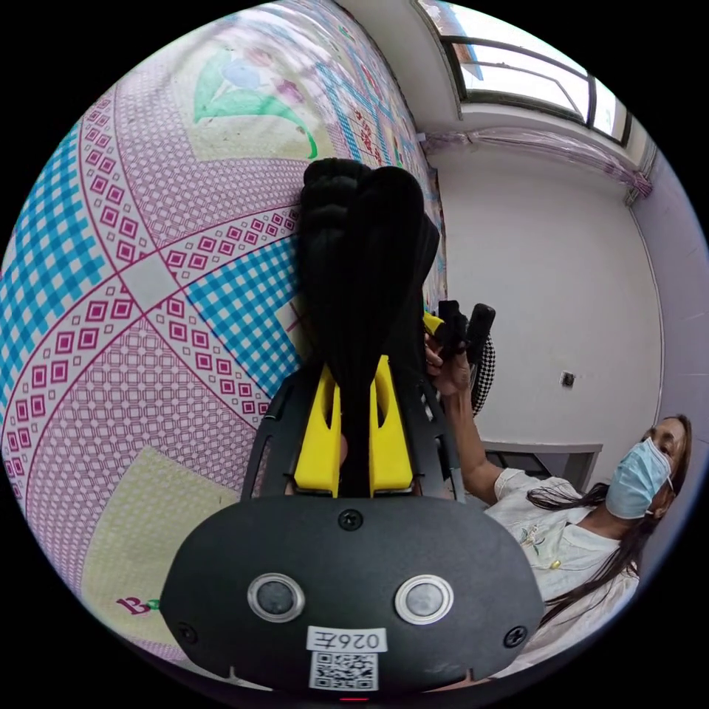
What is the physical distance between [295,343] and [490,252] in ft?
5.390

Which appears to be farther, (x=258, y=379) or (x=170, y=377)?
(x=258, y=379)

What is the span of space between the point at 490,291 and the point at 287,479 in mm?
1573

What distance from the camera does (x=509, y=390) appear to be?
1.153 m

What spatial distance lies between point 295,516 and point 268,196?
0.157 meters

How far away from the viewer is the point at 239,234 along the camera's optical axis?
0.086 metres

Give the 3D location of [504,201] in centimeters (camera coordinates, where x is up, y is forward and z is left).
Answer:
(122.8, 105.4, -113.6)

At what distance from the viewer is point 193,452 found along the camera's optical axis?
72 mm

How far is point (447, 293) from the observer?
4.465ft

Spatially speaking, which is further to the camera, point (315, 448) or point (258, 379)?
point (258, 379)

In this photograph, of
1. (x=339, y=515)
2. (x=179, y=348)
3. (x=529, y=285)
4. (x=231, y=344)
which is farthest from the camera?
(x=529, y=285)

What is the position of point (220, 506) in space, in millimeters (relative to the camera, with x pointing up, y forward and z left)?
(-76, 80, 72)

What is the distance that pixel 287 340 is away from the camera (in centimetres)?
12.4

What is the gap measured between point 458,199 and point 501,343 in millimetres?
1185

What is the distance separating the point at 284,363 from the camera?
0.404 feet

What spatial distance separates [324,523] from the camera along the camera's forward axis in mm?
45

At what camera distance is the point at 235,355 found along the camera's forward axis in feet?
0.306

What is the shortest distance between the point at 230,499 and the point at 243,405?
5.4cm

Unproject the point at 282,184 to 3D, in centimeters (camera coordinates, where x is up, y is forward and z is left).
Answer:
(11.9, 10.4, 5.0)

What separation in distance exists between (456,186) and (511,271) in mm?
855

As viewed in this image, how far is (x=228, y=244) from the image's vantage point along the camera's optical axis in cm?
8.2

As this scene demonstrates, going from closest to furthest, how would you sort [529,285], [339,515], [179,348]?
[339,515] → [179,348] → [529,285]
